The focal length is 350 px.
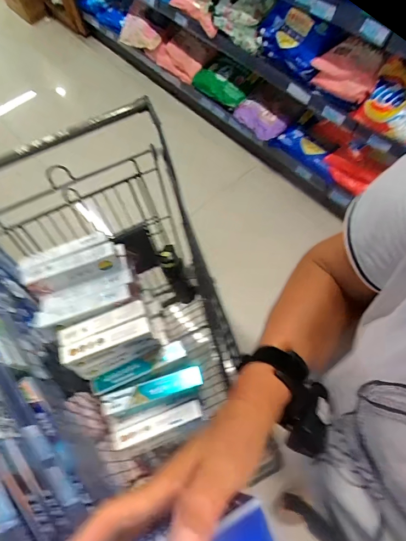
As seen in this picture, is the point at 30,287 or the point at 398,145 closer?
the point at 30,287

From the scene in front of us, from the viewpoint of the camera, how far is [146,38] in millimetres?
2321

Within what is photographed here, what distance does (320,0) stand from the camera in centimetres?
128.0

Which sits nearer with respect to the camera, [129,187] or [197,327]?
[129,187]

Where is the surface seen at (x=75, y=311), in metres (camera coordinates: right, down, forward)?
(-0.307, 0.098, 0.849)

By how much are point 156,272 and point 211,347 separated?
0.296 m

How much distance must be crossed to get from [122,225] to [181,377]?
16.71 inches

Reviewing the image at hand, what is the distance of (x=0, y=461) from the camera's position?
625 mm

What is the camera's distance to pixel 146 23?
7.389 feet

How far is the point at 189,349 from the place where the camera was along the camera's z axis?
1055 mm

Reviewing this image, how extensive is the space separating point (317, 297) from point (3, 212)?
73.5cm

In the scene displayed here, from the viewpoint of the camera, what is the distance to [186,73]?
2316mm

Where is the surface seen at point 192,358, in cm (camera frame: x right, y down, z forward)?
(-3.0, 26.0, 104.8)

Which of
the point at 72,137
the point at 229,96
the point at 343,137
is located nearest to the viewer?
the point at 72,137

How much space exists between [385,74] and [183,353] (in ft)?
4.003

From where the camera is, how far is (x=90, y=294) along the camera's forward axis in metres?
0.872

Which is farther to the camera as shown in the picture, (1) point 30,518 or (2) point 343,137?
(2) point 343,137

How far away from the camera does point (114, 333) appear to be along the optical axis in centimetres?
80.2

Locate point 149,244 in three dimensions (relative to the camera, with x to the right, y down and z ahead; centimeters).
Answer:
(-15.4, -7.3, 101.3)

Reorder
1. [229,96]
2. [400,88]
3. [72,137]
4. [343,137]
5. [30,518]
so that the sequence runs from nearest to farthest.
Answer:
[30,518] → [72,137] → [400,88] → [343,137] → [229,96]

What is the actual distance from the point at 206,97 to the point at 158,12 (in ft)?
2.037

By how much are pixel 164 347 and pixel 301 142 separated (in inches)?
52.91

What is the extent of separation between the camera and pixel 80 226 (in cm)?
91.1
